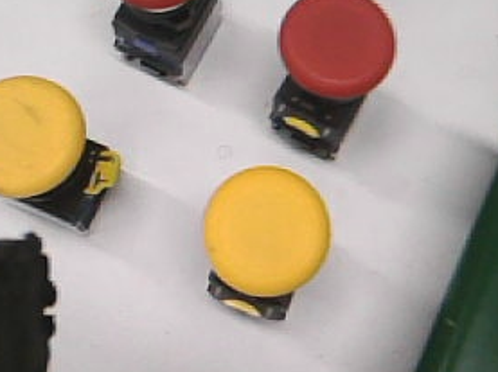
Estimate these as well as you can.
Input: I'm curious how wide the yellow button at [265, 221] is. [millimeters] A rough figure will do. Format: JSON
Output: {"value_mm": 36}
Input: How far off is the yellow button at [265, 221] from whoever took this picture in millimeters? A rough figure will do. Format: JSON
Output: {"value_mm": 259}
